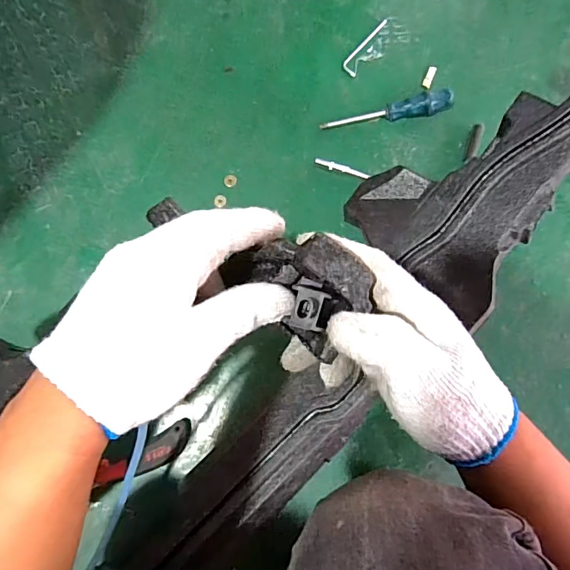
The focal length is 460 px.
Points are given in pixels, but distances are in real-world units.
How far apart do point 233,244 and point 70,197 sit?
0.538 m

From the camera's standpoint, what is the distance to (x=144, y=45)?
73.6cm

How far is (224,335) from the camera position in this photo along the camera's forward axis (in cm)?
26.2

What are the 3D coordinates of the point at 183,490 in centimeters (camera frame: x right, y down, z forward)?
(-12.5, 25.3, 56.6)

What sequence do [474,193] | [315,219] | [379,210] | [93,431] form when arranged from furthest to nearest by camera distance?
[315,219], [379,210], [474,193], [93,431]

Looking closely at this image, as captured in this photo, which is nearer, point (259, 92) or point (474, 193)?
point (474, 193)

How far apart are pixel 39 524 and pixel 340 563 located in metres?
0.142

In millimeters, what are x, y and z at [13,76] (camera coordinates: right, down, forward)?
(-428, -328, 732)

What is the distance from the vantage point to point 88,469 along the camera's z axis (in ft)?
0.774

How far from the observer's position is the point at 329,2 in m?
0.727

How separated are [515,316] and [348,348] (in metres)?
0.487

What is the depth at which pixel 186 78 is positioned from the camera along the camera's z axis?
720mm

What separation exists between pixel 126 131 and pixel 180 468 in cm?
50.2

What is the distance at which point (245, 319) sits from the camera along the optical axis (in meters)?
0.266

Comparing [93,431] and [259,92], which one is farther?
[259,92]

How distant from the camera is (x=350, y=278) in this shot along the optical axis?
0.267 metres

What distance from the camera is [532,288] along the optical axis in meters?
0.647

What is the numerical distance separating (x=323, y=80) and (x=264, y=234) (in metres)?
0.511

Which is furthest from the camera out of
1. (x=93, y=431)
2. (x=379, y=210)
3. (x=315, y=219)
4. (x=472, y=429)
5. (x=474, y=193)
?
(x=315, y=219)

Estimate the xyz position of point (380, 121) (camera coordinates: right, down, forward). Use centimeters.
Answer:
(14.7, -25.2, 70.3)

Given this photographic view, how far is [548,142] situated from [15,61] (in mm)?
779

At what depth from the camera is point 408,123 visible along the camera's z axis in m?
0.700

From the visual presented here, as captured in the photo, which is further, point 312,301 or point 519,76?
point 519,76
